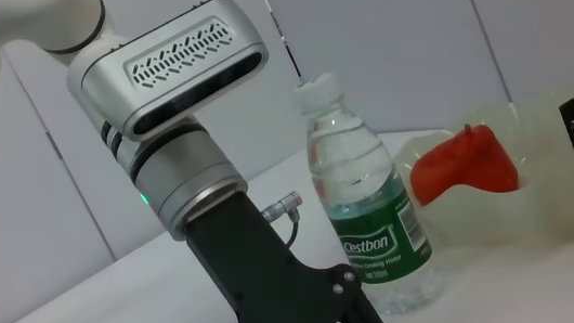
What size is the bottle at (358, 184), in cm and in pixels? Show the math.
True size: about 18.0 cm
Edges: (310, 81), (415, 308)
Size in the image = sqrt((415 - 310)^2 + (308 - 81)^2) = 250 px
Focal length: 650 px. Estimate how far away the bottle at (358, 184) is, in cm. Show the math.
Distance from the camera = focal length * true size / size in the image = 650 * 18.0 / 250 = 46.8 cm
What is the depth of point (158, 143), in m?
0.385
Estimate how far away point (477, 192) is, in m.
0.469
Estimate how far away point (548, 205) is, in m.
0.488
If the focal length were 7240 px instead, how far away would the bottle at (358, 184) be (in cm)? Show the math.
Distance from the camera = focal length * true size / size in the image = 7240 * 18.0 / 250 = 521.3 cm
